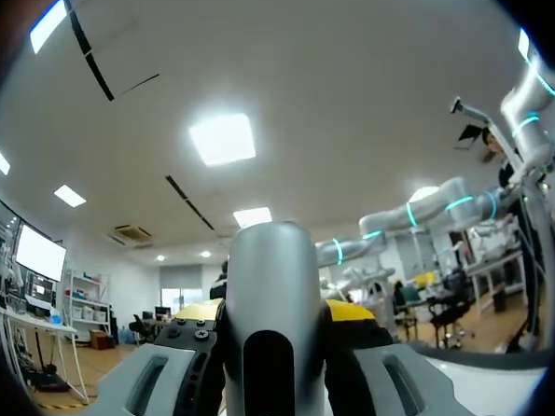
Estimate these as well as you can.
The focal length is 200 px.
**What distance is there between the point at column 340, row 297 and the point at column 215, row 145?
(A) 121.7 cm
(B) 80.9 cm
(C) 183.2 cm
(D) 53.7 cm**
C

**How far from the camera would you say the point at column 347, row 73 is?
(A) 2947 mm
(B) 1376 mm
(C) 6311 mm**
B

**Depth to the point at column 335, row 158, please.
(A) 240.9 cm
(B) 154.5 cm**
A

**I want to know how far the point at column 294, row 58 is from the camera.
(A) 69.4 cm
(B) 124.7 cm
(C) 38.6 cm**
B

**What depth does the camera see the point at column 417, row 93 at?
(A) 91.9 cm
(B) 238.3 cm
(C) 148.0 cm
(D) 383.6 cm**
C

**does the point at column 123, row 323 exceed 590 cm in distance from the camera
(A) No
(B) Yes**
A

